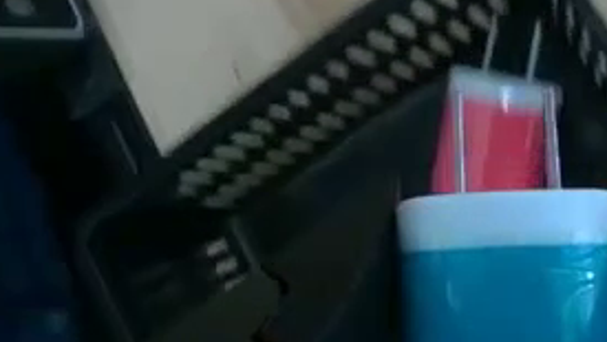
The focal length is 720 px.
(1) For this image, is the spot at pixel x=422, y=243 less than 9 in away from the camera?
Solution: yep
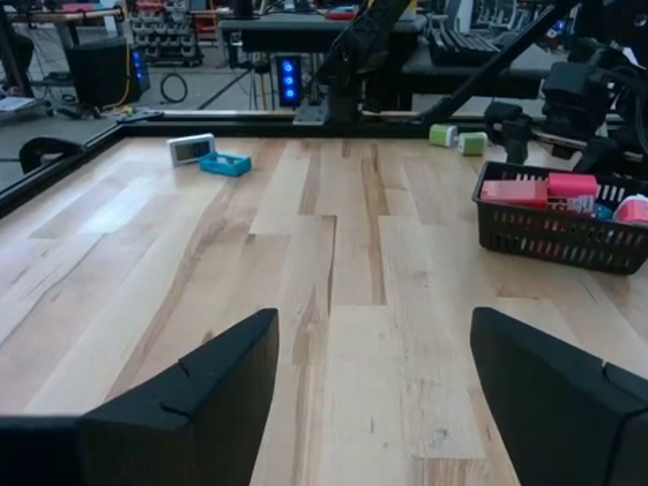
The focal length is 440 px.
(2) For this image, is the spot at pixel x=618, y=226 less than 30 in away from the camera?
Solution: yep
